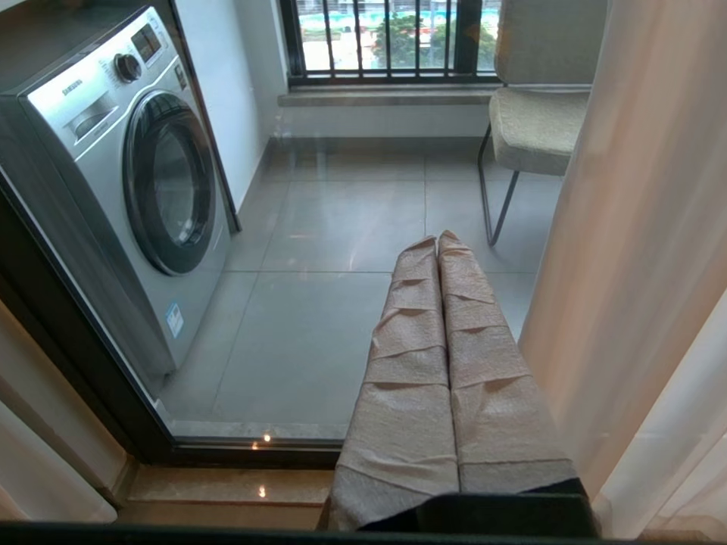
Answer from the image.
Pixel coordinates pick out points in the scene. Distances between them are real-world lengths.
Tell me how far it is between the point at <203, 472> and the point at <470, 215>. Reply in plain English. About 1.09 m.
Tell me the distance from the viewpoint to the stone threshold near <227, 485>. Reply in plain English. 1.10 m from the camera.
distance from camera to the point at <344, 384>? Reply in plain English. Estimated at 1.26 m.
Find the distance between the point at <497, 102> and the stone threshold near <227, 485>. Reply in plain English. The distance is about 1.28 m.
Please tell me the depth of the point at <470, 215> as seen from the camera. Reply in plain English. The point at <470, 215> sits about 1.65 m away.
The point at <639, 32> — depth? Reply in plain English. The depth is 0.32 m.
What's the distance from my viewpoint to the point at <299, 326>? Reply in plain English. Its depth is about 1.39 m.
